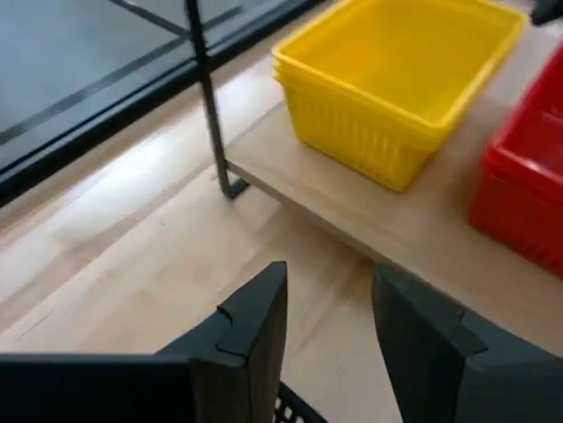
Q: how far apart the surface at (x=194, y=234) and the shelf at (x=392, y=229)
(in centimeters) A rough figure will do.
A: 15
Q: how far apart the surface at (x=51, y=304) and the surface at (x=255, y=396)
(in centimeters) A rough figure will do.
A: 26
Q: how far apart the surface at (x=289, y=357) and the surface at (x=375, y=174)
(in centimeters) A rough figure will do.
A: 13
Q: how far apart the surface at (x=36, y=329) and the surface at (x=486, y=346)
(in centimeters) A rough figure will do.
A: 29
Q: distance from camera to the surface at (x=194, y=234) in centimeters? A rough figure will do.
A: 30
Q: Please report the distance between the lens and the shelf at (x=392, y=229). (in centimeters) A rough figure will do.
A: 25
